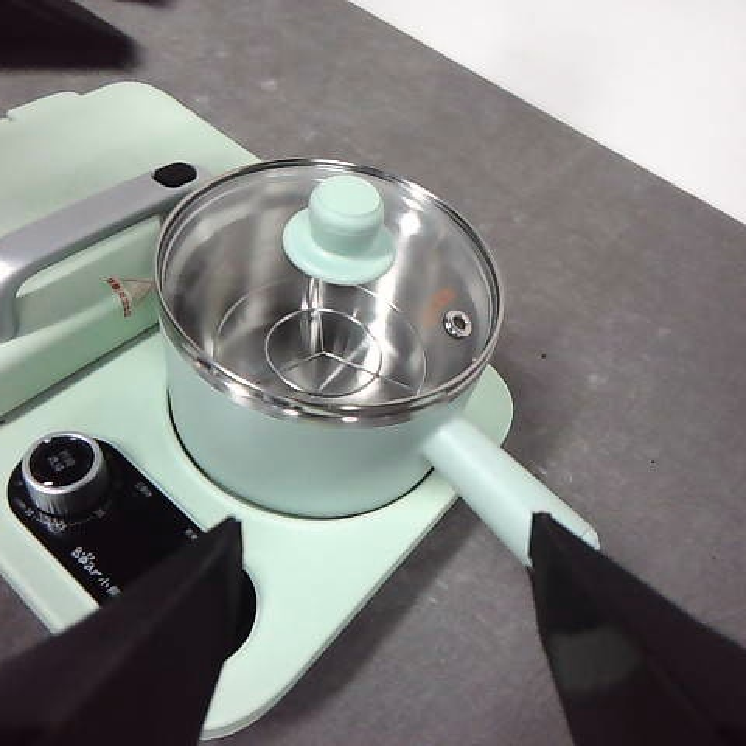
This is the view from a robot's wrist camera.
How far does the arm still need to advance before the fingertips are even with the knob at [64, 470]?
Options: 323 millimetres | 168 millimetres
168 millimetres
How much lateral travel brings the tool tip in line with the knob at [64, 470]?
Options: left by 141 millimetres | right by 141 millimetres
left by 141 millimetres
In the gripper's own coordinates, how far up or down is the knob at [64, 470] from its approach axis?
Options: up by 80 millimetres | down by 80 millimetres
down by 80 millimetres
